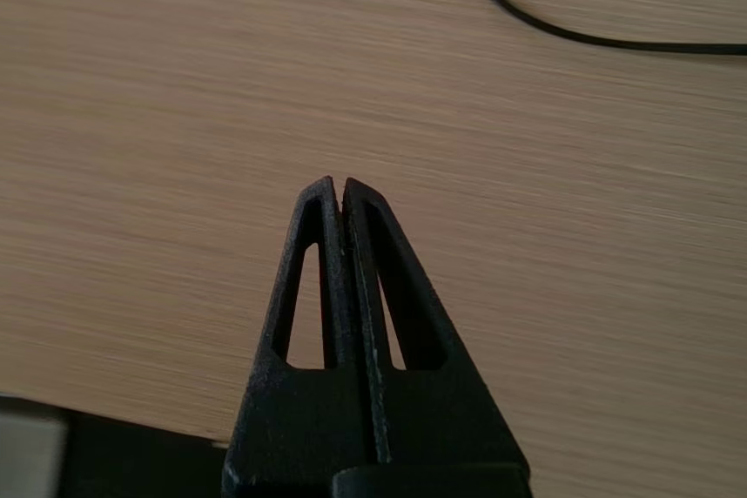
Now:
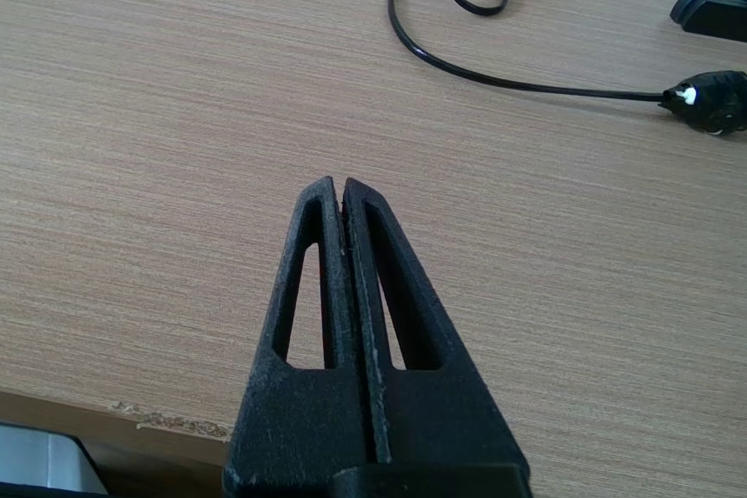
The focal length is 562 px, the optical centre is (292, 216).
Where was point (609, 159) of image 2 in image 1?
[707, 137]
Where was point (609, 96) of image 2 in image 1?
[731, 39]
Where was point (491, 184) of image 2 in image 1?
[558, 182]
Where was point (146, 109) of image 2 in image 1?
[192, 110]
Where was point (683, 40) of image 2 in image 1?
out of view
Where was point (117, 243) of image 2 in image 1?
[181, 278]
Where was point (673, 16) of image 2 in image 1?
out of view
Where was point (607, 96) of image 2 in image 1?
[728, 39]
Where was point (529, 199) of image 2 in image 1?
[599, 201]
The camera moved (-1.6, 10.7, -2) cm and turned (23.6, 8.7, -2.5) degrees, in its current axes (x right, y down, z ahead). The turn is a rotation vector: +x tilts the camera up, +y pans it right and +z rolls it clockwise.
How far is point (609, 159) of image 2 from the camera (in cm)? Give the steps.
Same point in image 1: (707, 137)
Lens distortion: small
With the camera's turn undone = (707, 137) rotated by (-23.6, -8.7, 2.5) degrees = (596, 385)
Shift in y = 385 - 159 = 226 px
Pixels from centre = 385 - 216 = 169 px
Depth = (focal length · move down - pixels from centre · move ahead) / shift = (562 · 10.7 - 169 · (-2)) / 226 = (6013.4 - (-338)) / 226 = 6351.4 / 226 = 28.1 cm
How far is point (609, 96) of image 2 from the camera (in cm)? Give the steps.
Same point in image 1: (731, 39)
Lens distortion: small
With the camera's turn undone = (731, 39) rotated by (-23.6, -8.7, 2.5) degrees = (597, 297)
Shift in y = 297 - 96 = 201 px
Pixels from centre = 297 - 216 = 81 px
Depth = (focal length · move down - pixels from centre · move ahead) / shift = (562 · 10.7 - 81 · (-2)) / 201 = (6013.4 - (-162)) / 201 = 6175.4 / 201 = 30.7 cm
